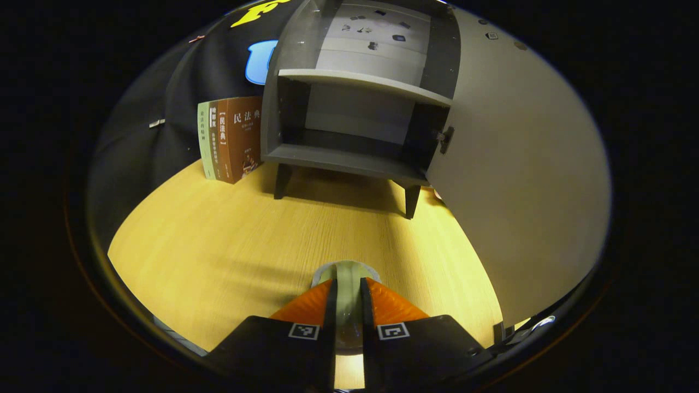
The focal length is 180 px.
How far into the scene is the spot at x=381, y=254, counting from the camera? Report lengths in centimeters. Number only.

30.7

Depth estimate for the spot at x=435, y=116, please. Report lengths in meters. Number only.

0.327

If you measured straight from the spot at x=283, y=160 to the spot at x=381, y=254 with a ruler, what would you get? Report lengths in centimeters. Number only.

27.6

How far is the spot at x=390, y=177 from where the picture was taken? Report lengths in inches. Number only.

13.1

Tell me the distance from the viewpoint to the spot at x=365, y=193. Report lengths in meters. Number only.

0.471

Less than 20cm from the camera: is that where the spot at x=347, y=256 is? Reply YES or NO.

NO.

